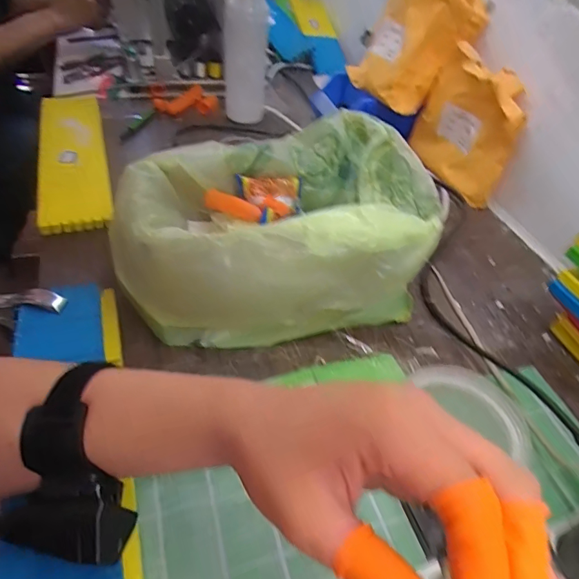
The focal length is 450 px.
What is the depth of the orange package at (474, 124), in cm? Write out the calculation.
Edge pixels: (510, 69), (446, 185)
True size ≈ 19.1 cm
Size in the image = √((510 - 446)² + (185 - 69)²) = 132 px
Distance from the camera = focal length · true size / size in the image = 450 · 19.1 / 132 = 65.1 cm
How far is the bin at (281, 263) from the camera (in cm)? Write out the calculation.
Edge pixels: (112, 263), (441, 204)
True size ≈ 35.2 cm
Size in the image = √((441 - 112)² + (263 - 204)²) = 334 px
Distance from the camera = focal length · true size / size in the image = 450 · 35.2 / 334 = 47.4 cm
